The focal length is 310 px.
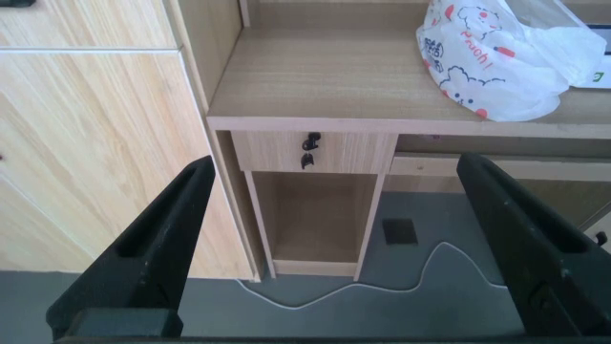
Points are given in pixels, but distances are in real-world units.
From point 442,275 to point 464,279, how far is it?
0.235 ft

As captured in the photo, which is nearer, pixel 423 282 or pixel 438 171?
pixel 438 171

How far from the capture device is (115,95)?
489 millimetres

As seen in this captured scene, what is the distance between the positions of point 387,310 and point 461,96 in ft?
2.39

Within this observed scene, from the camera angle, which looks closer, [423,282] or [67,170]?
[67,170]

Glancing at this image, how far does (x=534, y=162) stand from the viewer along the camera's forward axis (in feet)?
1.95

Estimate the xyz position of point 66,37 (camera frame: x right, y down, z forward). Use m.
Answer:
(-0.324, -0.192, 0.424)

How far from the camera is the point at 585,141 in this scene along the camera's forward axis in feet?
1.92

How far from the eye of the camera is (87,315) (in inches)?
2.57

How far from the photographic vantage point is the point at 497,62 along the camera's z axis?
0.47m

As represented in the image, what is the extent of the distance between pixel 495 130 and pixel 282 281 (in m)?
0.79

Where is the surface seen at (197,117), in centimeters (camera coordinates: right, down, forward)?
(-17.7, -10.1, 51.5)

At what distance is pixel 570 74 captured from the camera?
0.44 meters

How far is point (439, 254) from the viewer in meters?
1.11

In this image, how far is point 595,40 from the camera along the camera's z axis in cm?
43.7

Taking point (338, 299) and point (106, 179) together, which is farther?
point (338, 299)

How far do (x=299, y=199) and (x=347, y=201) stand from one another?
16.6cm

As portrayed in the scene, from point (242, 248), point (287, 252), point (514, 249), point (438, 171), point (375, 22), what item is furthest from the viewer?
point (287, 252)

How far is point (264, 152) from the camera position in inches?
23.13

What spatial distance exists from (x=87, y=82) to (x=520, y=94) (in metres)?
0.66

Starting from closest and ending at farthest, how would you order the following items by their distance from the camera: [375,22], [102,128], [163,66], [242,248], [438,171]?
[163,66] < [102,128] < [438,171] < [375,22] < [242,248]

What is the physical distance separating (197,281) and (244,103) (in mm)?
756

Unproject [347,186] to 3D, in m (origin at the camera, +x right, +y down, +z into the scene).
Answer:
(0.152, 0.028, 1.130)
